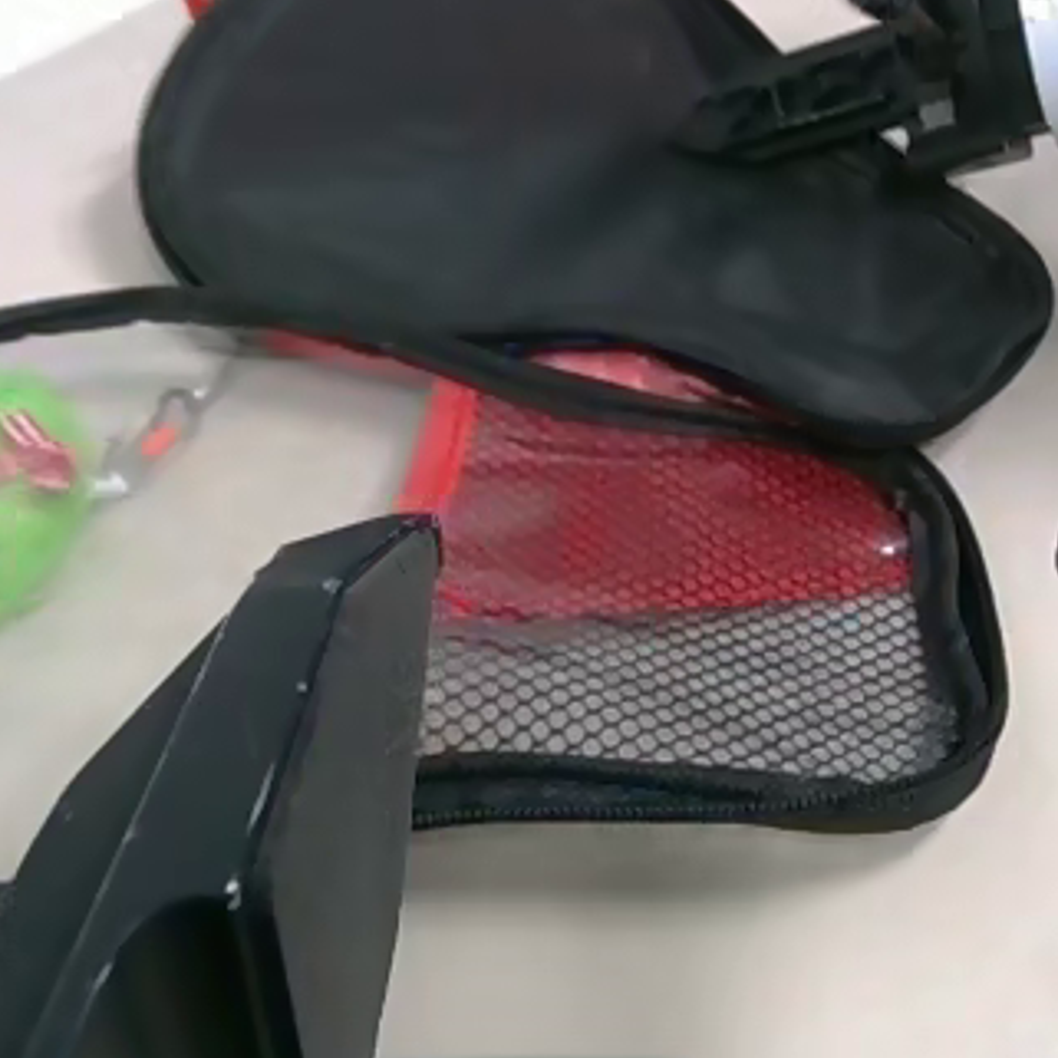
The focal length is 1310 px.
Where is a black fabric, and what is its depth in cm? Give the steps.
Position in the image: (410, 126)
Endpoints: (182, 46), (1023, 241)
Size in the image = sqrt((1023 - 182)^2 + (241 - 46)^2) = 863 px
Real size: about 26.4 cm
Depth = focal length * real size / size in the image = 1310 * 26.4 / 863 = 40.1 cm
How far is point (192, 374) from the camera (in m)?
0.340
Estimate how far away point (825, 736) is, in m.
0.239
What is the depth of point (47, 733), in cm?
24.9
